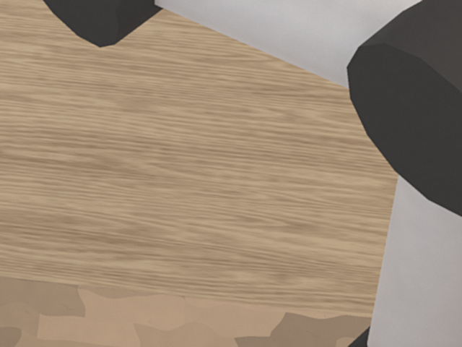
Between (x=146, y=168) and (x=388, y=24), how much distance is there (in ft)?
4.40

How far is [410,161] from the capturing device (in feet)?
2.07

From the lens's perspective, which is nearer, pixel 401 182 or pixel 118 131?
pixel 401 182

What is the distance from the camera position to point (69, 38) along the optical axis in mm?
2039

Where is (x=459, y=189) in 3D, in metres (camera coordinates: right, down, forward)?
(0.096, 0.007, 0.614)

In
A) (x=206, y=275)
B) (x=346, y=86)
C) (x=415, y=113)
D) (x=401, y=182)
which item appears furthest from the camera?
(x=206, y=275)

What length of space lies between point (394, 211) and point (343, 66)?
119mm

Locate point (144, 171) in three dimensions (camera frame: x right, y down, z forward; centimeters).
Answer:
(-11.4, -0.2, 193.1)

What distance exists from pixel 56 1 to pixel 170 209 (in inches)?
45.98

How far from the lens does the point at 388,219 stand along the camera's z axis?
189.8 centimetres

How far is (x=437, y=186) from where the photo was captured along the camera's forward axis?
627 mm

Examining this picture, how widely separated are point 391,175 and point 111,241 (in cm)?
38.1

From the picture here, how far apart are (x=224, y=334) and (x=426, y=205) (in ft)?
1.41

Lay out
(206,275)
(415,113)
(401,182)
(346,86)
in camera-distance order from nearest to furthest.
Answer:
1. (415,113)
2. (346,86)
3. (401,182)
4. (206,275)

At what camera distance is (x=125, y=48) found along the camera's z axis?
2.03 metres

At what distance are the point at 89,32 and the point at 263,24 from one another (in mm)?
115

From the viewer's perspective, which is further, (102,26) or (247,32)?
(102,26)

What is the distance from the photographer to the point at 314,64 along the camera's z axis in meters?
0.65

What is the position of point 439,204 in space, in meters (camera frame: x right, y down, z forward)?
(0.091, 0.013, 0.635)

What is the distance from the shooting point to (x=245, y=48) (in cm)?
203.4

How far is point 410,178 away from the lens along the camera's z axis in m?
0.64

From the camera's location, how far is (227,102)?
198.8 cm
